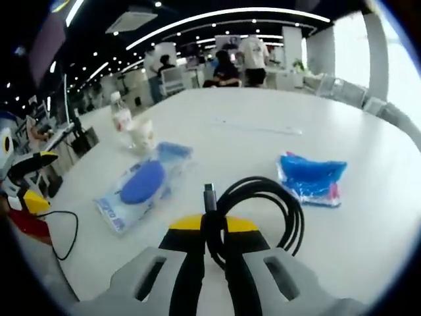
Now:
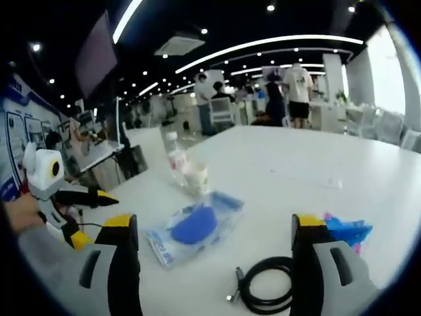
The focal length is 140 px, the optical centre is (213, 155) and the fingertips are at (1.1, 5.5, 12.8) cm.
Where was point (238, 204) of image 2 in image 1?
[186, 151]
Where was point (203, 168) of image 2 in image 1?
[147, 120]
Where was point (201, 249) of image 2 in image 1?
[151, 207]
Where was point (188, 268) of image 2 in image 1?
[141, 231]
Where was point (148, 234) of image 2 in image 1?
[97, 201]
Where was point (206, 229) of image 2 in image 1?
[154, 183]
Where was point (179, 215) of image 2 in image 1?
[127, 175]
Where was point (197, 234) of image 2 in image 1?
[146, 190]
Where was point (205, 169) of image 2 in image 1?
[149, 121]
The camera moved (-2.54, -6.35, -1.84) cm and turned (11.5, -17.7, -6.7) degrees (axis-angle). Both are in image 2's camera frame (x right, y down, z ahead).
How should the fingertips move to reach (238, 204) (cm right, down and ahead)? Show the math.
Match in image 1: (186, 151)
Lens distortion: too large to triangulate
Depth: about 28.6 cm
Right of the camera: about 5.4 cm
Down from the camera: about 10.7 cm
Offset = (right, down, depth) - fingertips = (5.4, 10.7, 28.6) - (1.1, 5.5, 12.8) = (4.3, 5.2, 15.8) cm
Between the fingers? no
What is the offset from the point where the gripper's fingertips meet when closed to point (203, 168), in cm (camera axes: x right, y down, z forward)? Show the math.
Match in image 1: (147, 120)
Lens distortion: too large to triangulate
Depth: about 38.0 cm
Right of the camera = (x - centre x) * depth / focal length = (203 - 213) * 38.0 / 140 = -2.7 cm
Down from the camera = (y - centre y) * depth / focal length = (168 - 155) * 38.0 / 140 = 3.5 cm
Offset = (right, down, depth) - fingertips = (-2.7, 3.5, 38.0) - (1.1, 5.5, 12.8) = (-3.8, -2.0, 25.2) cm
Between the fingers? no
